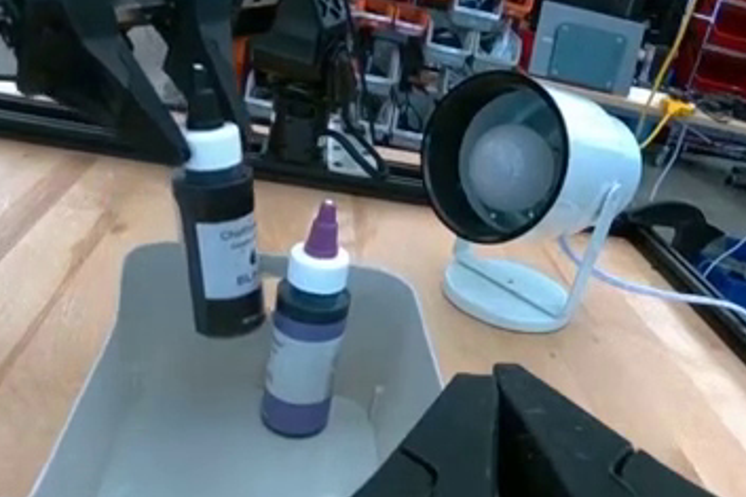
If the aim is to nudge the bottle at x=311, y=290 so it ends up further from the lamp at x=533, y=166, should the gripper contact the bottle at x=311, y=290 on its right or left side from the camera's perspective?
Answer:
right
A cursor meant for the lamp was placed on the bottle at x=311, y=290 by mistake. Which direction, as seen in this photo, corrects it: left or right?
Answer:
right
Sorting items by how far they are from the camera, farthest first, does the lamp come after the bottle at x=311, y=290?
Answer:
no
